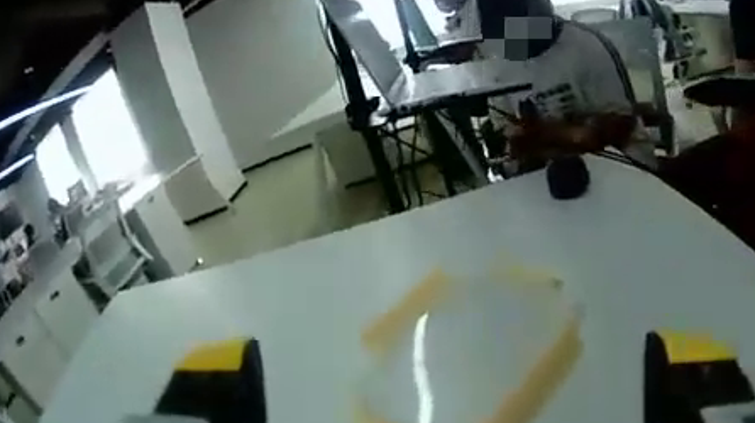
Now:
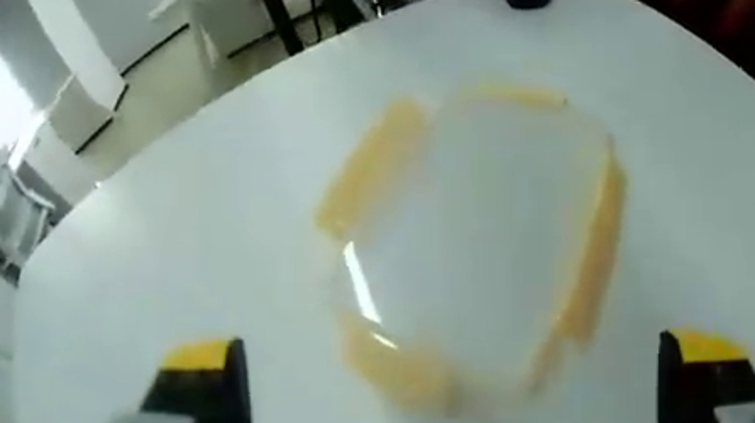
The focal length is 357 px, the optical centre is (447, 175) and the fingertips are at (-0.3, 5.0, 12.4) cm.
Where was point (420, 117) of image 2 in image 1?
[449, 286]
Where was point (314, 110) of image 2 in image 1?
[382, 267]
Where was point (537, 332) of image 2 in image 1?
out of view
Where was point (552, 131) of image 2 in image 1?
[538, 307]
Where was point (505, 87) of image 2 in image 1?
[518, 270]
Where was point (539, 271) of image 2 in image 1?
[486, 397]
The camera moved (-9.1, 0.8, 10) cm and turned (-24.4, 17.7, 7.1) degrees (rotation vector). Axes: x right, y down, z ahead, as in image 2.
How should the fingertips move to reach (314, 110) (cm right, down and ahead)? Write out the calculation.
In image 1: (382, 267)
Lens distortion: too large to triangulate
Depth by eye ~ 32.0 cm
Right of the camera ~ -12.7 cm
Down from the camera ~ -6.2 cm
Offset = (right, down, depth) - fingertips = (-12.7, -6.2, 32.0) - (-0.3, 5.0, 12.4) = (-12.4, -11.2, 19.6) cm
Would the fingertips close on that exact spot? no
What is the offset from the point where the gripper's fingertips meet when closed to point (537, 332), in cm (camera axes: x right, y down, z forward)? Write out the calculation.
In image 1: out of view, so can't triangulate
Depth by eye ~ 17.3 cm
Right of the camera ~ 4.8 cm
Down from the camera ~ 8.4 cm
Offset = (right, down, depth) - fingertips = (4.8, 8.4, 17.3) - (-0.3, 5.0, 12.4) = (5.1, 3.4, 4.9) cm
Would the fingertips close on that exact spot? no
